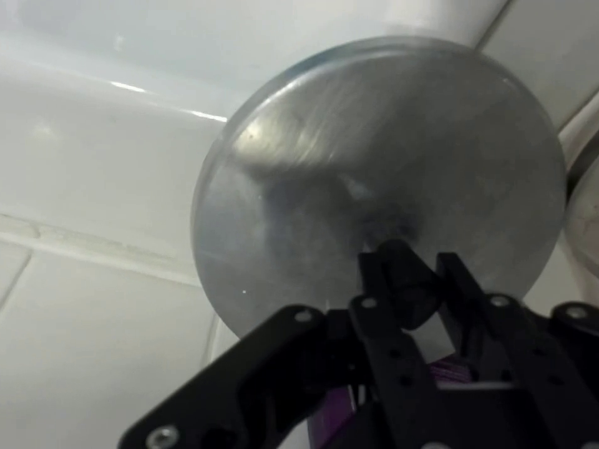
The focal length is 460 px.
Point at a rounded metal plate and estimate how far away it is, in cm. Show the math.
Location: (390, 144)
Edge pixels: (194, 203), (561, 151)
Apparent size = √((561 - 194)² + (203 - 151)²) = 371 px
Actual size ≈ 13.7 cm
Distance = focal length × actual size / apparent size = 460 × 13.7 / 371 = 17.0 cm
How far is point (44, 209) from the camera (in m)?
0.251
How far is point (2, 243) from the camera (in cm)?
26.1
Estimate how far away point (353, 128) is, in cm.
15.9
